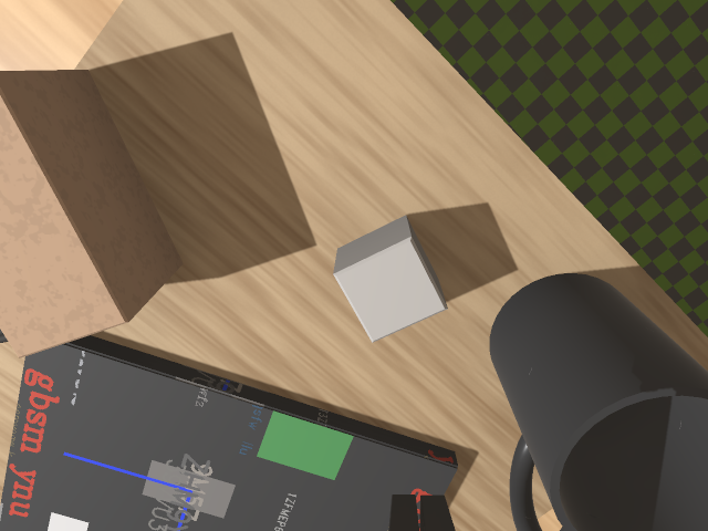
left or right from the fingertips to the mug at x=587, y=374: right
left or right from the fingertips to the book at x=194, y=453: left
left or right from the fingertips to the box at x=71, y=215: left
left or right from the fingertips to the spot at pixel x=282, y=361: left
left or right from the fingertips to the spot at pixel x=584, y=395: right
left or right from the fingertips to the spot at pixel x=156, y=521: left
